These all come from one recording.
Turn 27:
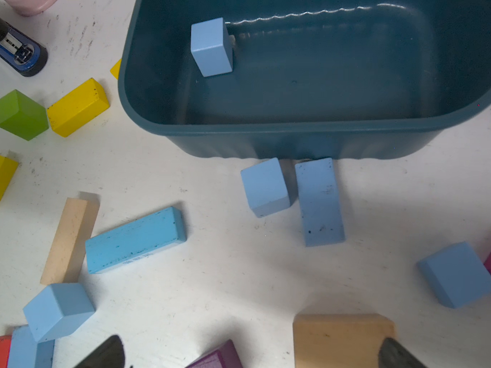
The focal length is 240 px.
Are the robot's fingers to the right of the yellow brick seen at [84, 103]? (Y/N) Y
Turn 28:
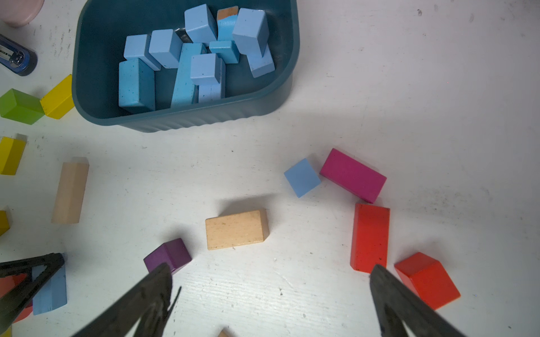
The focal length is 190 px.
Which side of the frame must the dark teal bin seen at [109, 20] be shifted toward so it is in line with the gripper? right
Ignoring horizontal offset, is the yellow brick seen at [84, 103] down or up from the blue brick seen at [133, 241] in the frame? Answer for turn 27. up
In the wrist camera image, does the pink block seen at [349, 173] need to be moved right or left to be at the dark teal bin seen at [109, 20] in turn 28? left
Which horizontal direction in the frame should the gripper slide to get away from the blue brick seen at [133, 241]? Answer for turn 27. right
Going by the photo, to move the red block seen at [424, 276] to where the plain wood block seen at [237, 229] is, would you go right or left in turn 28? left
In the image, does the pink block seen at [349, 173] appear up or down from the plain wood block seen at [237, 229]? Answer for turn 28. up
